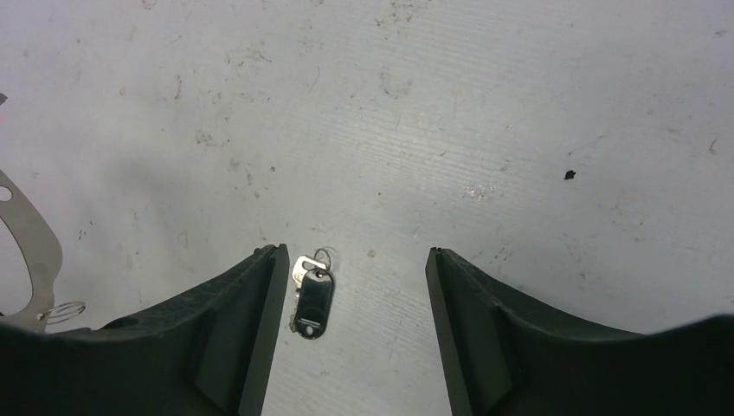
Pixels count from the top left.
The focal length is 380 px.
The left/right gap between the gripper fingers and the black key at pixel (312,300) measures 32 millimetres to the left.
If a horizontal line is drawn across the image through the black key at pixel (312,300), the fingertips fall above it.
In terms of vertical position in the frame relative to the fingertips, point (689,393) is further down.
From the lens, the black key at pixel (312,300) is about 256 millimetres away.
